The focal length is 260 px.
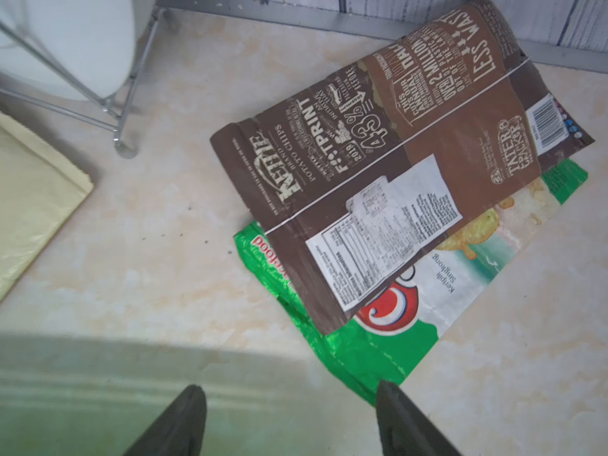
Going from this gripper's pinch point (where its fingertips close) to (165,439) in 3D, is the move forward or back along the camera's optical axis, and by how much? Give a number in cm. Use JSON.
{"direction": "back", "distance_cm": 3.1}

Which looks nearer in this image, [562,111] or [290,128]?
[290,128]

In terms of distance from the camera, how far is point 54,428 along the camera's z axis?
0.655ft

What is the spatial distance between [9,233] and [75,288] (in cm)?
6.5

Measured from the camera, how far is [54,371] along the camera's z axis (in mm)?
203

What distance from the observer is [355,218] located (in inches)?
8.51

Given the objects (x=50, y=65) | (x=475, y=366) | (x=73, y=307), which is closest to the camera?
(x=50, y=65)

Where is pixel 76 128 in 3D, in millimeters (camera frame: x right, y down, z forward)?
(-203, -83, 223)

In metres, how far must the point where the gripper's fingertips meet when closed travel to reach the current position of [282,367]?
0.144

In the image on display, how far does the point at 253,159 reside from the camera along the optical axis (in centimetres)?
20.4

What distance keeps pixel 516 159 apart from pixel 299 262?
0.220 metres

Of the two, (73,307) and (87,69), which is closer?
(87,69)

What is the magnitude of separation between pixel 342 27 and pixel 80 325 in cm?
35.4

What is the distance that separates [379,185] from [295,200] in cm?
7.8

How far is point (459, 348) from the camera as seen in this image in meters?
0.238

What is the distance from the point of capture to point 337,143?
0.227 metres

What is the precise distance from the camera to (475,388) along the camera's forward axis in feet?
0.776

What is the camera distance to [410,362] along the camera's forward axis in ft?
0.723

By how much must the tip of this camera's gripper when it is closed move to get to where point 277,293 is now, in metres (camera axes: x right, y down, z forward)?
(-0.019, -0.002, 0.129)

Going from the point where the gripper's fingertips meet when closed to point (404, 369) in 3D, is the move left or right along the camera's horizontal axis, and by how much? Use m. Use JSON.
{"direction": "right", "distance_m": 0.090}

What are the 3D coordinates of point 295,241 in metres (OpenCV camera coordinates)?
(-0.007, 0.010, 0.202)

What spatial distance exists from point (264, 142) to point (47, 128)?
0.197 m

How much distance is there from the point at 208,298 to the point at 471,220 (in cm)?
25.2

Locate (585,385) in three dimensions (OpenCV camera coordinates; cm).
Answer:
(26.6, 13.9, 24.7)

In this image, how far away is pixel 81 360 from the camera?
20.6cm

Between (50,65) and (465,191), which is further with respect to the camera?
(465,191)

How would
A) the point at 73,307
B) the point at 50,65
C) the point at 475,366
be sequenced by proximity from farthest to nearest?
the point at 475,366
the point at 73,307
the point at 50,65
